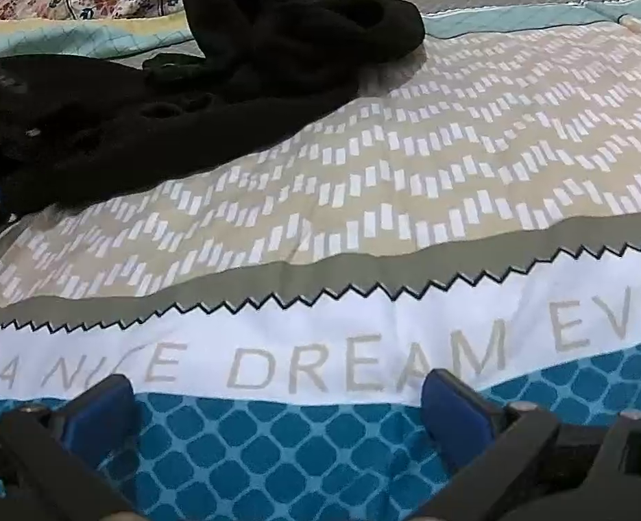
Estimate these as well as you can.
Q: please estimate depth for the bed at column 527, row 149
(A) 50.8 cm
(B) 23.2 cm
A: (B)
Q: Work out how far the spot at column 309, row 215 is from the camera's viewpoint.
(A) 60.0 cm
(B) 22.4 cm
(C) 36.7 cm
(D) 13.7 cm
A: (B)
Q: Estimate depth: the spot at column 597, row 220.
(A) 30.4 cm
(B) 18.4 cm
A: (B)
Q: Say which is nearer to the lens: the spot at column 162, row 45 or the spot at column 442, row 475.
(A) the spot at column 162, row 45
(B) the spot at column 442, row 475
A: (B)
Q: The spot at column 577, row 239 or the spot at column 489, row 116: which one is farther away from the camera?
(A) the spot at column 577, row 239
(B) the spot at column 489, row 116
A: (B)
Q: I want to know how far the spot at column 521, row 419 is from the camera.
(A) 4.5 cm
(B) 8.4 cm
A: (B)
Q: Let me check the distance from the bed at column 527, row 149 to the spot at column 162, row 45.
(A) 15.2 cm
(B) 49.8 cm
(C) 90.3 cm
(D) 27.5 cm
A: (B)
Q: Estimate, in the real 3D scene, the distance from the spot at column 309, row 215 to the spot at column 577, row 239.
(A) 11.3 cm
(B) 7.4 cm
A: (A)
